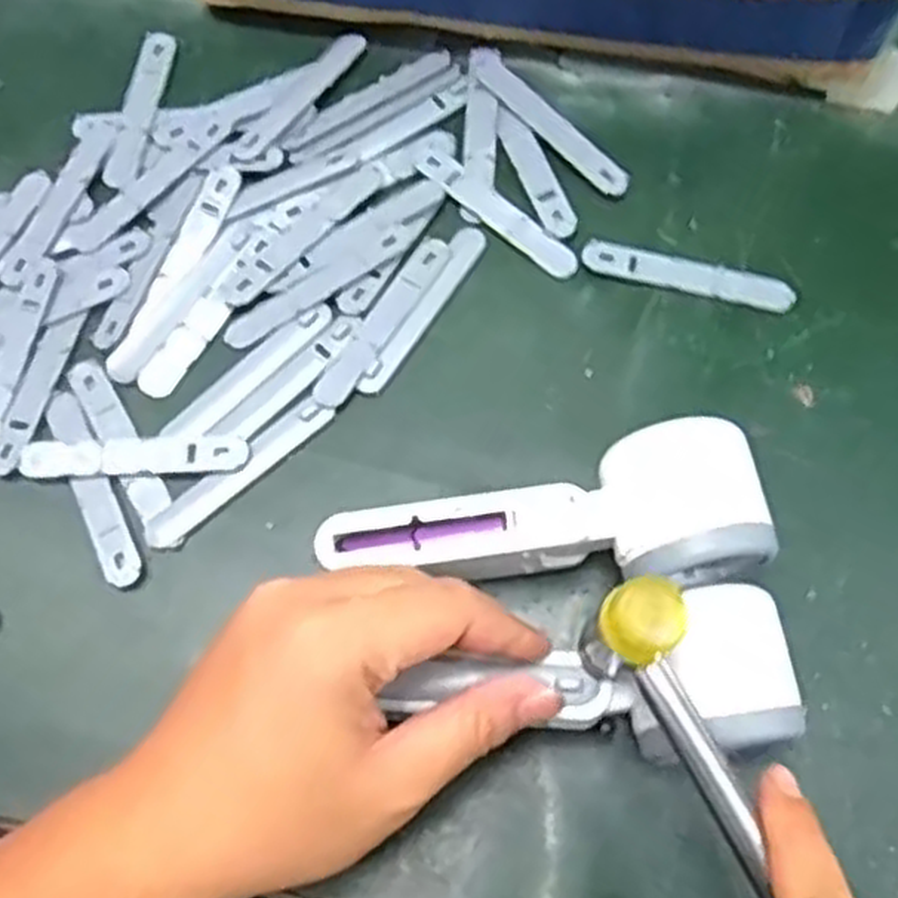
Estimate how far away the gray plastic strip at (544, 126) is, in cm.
47.8
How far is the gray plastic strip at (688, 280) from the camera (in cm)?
44.9
